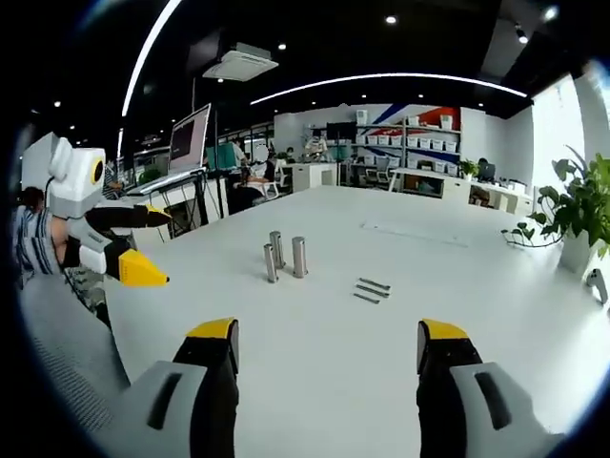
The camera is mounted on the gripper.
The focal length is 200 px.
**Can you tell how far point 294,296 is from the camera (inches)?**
11.0 inches

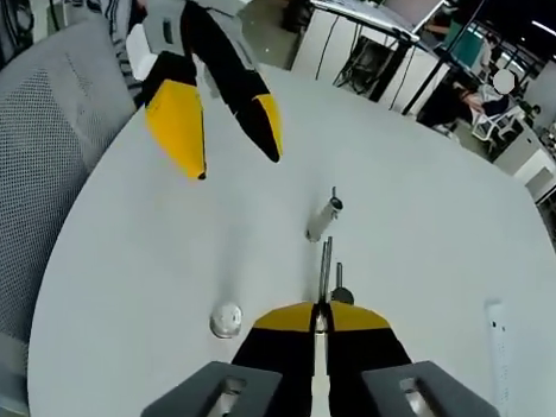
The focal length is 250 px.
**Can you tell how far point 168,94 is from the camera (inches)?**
3.8 inches

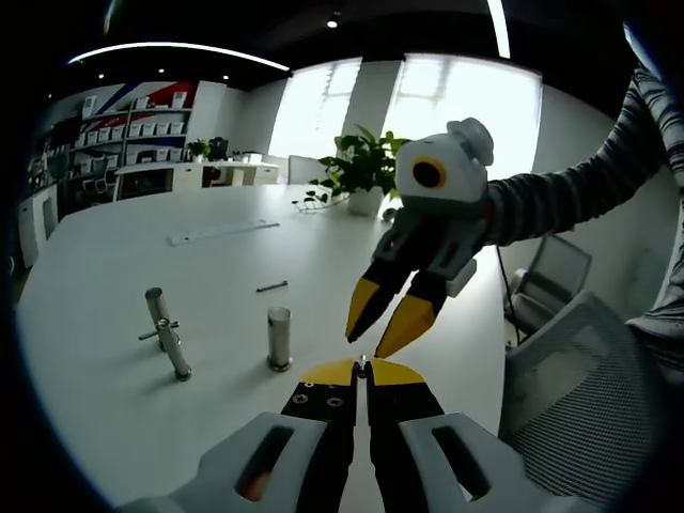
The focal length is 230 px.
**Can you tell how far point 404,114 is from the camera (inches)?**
92.8 inches

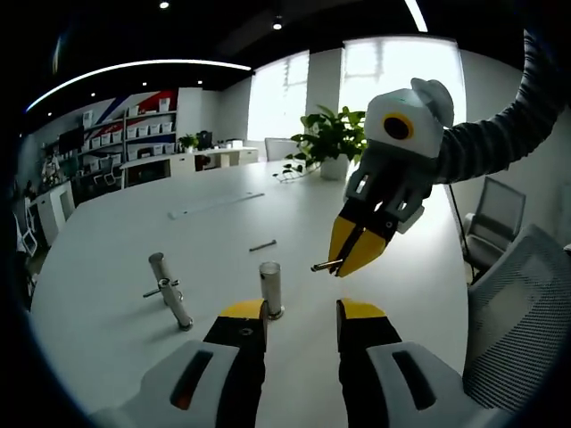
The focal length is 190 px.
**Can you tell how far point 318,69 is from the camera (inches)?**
93.2 inches

